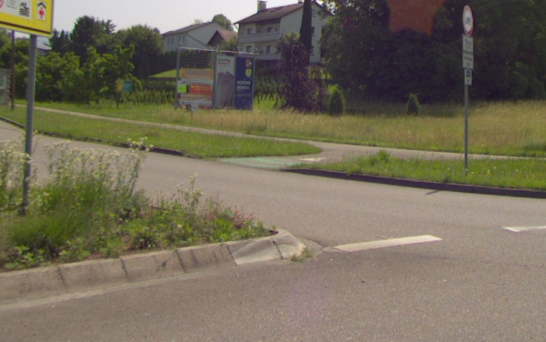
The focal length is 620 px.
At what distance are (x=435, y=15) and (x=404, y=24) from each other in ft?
9.41

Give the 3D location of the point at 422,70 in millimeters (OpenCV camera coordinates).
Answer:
(13287, -8425, 53223)

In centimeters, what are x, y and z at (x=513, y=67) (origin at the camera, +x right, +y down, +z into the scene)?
(2223, -910, 5501)

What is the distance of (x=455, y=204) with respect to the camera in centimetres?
926

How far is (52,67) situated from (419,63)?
31.3 m

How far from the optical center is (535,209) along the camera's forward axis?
29.1 ft

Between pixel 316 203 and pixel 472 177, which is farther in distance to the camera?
pixel 472 177

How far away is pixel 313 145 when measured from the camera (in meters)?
18.6

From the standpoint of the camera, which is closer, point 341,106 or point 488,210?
point 488,210

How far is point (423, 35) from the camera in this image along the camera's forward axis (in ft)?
179

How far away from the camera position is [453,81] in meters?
56.5

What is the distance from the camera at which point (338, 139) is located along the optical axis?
2225 centimetres

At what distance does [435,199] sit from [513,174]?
4.03 meters

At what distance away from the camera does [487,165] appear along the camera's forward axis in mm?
14421

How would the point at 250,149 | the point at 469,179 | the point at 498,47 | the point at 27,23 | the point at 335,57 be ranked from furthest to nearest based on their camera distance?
the point at 335,57 → the point at 498,47 → the point at 250,149 → the point at 469,179 → the point at 27,23

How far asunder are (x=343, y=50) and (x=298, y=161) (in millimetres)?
43321

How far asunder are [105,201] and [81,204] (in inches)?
12.2

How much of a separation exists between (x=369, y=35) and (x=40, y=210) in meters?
53.3

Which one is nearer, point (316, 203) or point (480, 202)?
point (316, 203)

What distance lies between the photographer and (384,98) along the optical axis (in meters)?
55.3

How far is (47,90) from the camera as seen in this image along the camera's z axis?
2044 inches

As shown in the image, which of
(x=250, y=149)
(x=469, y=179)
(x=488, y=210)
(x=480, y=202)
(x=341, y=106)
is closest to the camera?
(x=488, y=210)

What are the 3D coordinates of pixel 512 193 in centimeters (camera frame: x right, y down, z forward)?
(420, 39, 1066)
